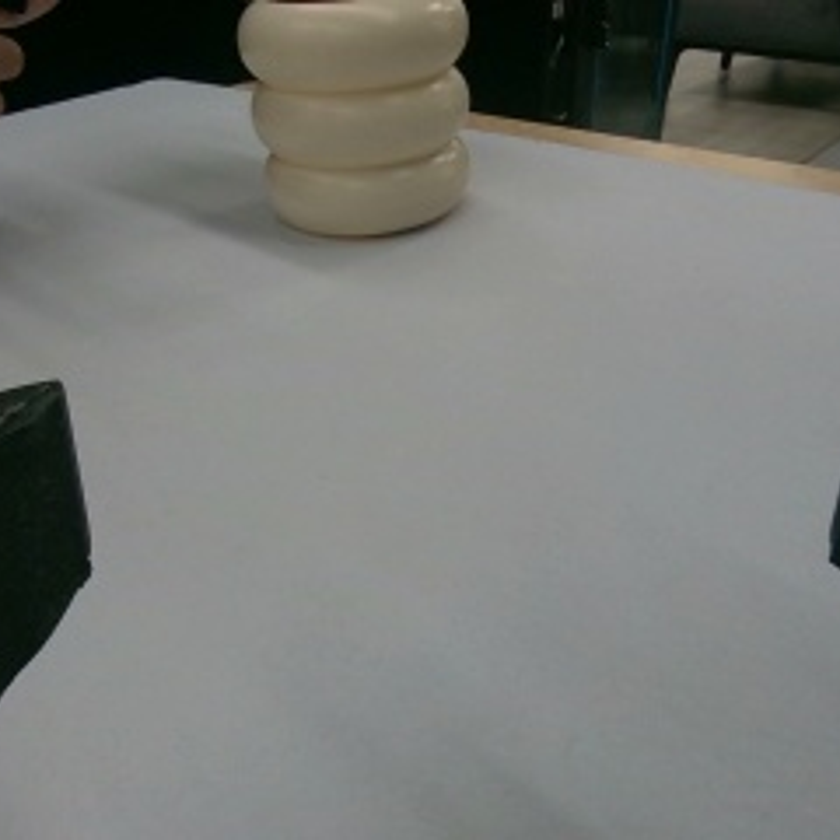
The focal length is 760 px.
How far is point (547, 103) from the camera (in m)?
1.544
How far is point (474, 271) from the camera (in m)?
0.324
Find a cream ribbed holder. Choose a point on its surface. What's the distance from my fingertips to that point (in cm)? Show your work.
Where the fingertips would meet: at (465, 463), depth ≈ 11.2 cm
Cream ribbed holder: at (362, 117), depth ≈ 32.4 cm
Ahead = object depth − fingertip depth = 32.4 − 11.2 = 21.2 cm
Right of the fingertips ≈ -2.7 cm
Down from the fingertips ≈ -13.5 cm
Total distance = √(ahead² + right² + down²) = √(21.2² + (-2.7)² + (-13.5)²) = 25.3 cm
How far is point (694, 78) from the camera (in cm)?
353.6
